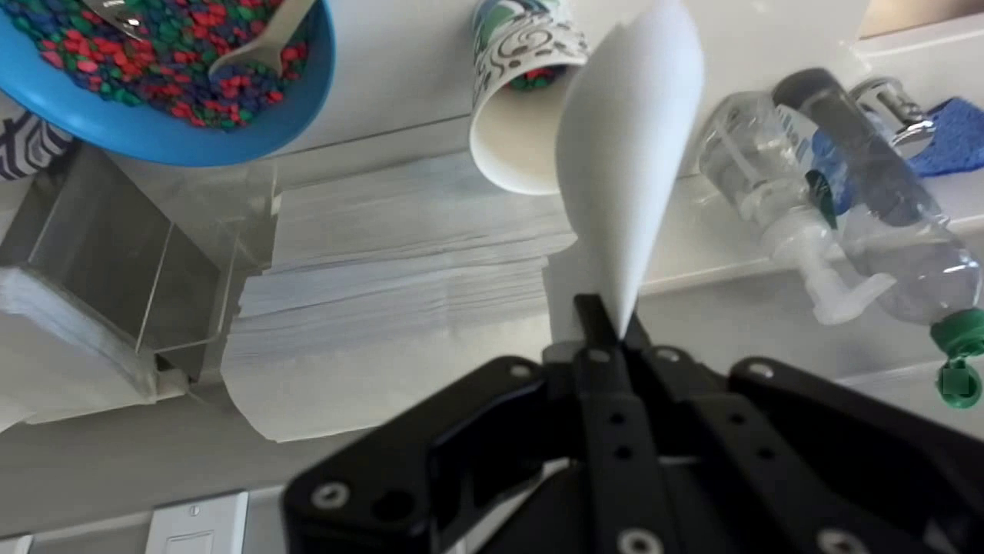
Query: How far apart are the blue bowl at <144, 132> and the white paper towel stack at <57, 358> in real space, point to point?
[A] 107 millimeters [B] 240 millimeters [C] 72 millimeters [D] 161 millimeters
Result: D
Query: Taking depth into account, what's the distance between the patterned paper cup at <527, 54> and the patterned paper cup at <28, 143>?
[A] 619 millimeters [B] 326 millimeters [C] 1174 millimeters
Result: B
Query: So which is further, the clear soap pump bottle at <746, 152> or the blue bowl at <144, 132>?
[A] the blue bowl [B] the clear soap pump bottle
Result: B
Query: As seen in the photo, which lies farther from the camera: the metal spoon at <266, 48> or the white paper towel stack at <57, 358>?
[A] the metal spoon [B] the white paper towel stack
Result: B
